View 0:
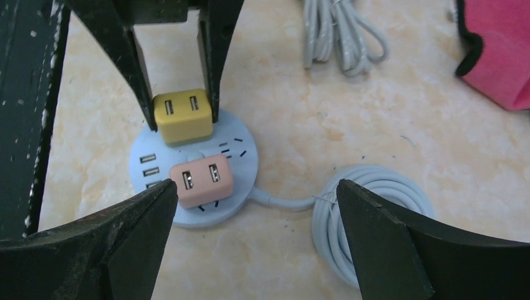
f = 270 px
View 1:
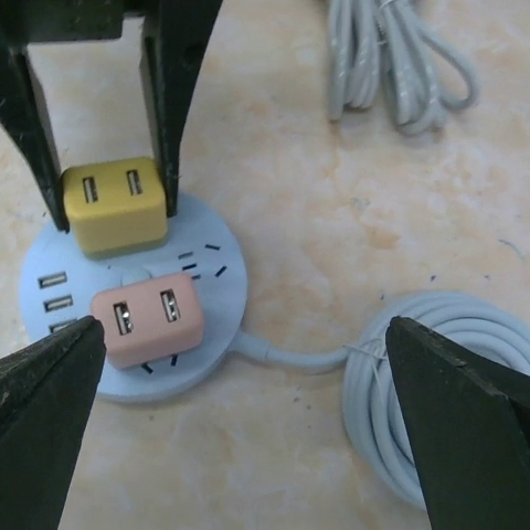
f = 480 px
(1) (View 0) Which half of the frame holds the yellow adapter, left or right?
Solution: left
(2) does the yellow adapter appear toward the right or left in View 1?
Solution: left
